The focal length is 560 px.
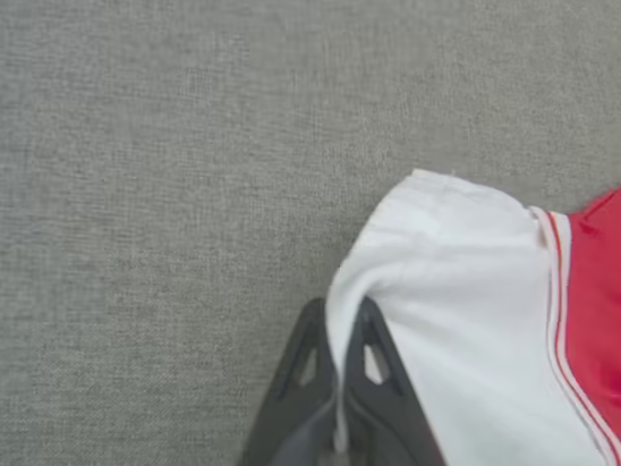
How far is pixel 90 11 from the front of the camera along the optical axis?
20.5 centimetres

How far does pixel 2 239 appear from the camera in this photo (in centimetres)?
16.8

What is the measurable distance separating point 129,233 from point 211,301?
0.034 m

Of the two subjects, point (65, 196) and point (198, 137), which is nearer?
point (65, 196)

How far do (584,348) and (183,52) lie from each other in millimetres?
190

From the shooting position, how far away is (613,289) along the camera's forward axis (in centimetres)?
22.4

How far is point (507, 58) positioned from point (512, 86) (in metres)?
0.015

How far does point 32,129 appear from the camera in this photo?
0.183m

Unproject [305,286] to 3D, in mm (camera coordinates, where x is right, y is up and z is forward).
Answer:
(-2, -18, 189)

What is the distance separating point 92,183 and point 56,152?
1.5 centimetres

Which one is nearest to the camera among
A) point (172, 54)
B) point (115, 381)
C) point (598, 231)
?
point (115, 381)

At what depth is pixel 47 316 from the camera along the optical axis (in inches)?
6.45

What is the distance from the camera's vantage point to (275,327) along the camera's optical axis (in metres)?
0.182

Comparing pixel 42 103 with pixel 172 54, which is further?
pixel 172 54

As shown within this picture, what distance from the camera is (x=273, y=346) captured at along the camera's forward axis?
18.0cm

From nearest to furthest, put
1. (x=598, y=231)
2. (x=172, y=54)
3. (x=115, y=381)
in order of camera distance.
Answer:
(x=115, y=381) < (x=172, y=54) < (x=598, y=231)

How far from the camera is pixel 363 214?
205mm

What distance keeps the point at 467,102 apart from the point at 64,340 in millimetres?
182

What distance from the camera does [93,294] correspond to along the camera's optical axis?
170mm

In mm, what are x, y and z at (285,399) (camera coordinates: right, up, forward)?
(-4, -24, 79)

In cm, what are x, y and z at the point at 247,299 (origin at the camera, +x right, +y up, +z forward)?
(-2.1, -2.2, 18.2)

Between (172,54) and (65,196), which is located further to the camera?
(172,54)

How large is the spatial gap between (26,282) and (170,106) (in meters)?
0.077
